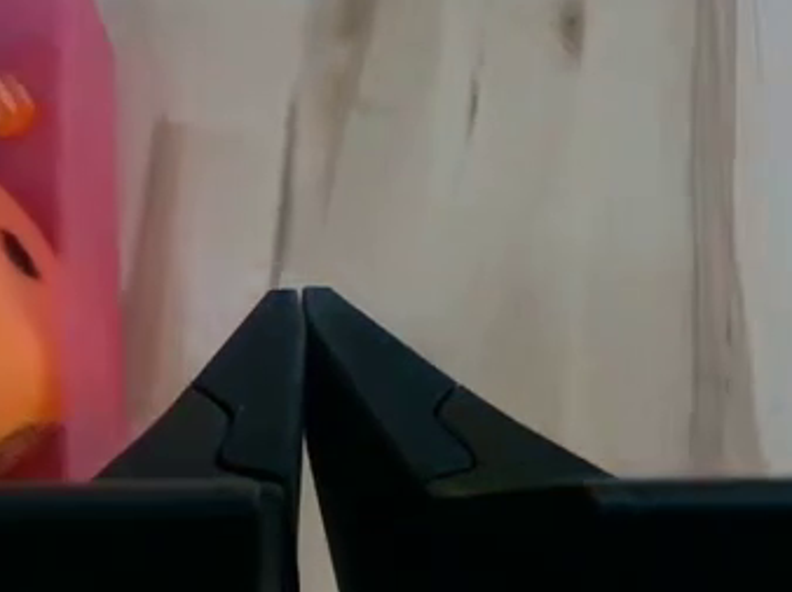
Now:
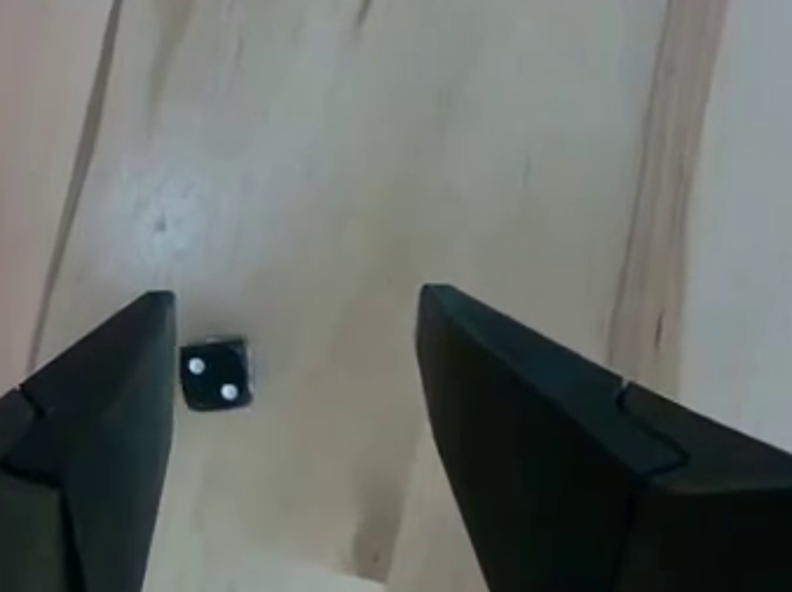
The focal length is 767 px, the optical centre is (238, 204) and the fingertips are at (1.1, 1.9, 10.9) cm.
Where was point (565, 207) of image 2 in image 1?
[642, 262]
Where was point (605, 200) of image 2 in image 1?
[671, 254]
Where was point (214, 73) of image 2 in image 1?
[368, 186]
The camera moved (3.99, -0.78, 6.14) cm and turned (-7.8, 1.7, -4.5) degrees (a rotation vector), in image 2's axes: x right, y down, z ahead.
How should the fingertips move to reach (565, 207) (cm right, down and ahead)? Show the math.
Match in image 1: (642, 262)
Lens distortion: small
With the camera's turn undone = (642, 262) rotated by (7.8, -1.7, 4.5) degrees = (610, 188)
Parallax in x = 610 - 565 = 45 px
Pixels from centre = 610 - 238 = 372 px
Depth = (focal length * move right - pixels from centre * move ahead) / parallax = (767 * 3.99 - 372 * 6.14) / 45 = (3060.33 - 2284.08) / 45 = 776.25 / 45 = 17.2 cm
Right of the camera = (x - centre x) * depth / focal length = (565 - 238) * 17.2 / 767 = 7.3 cm
Down from the camera = (y - centre y) * depth / focal length = (207 - 204) * 17.2 / 767 = 0.1 cm
From the fingertips = (right, down, depth) - fingertips = (7.3, 0.1, 17.2) - (1.1, 1.9, 10.9) = (6.2, -1.8, 6.3) cm
Between the fingers? no
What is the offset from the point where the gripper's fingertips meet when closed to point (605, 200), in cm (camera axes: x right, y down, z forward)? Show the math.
Match in image 1: (671, 254)
Lens distortion: small, but the shift is too small to rely on once the turn is undone
Depth ≈ 16.3 cm
Right of the camera = (x - centre x) * depth / focal length = (605 - 238) * 16.3 / 767 = 7.8 cm
Down from the camera = (y - centre y) * depth / focal length = (200 - 204) * 16.3 / 767 = -0.1 cm
From the fingertips = (right, down, depth) - fingertips = (7.8, -0.1, 16.3) - (1.1, 1.9, 10.9) = (6.7, -2.0, 5.4) cm
Between the fingers? no
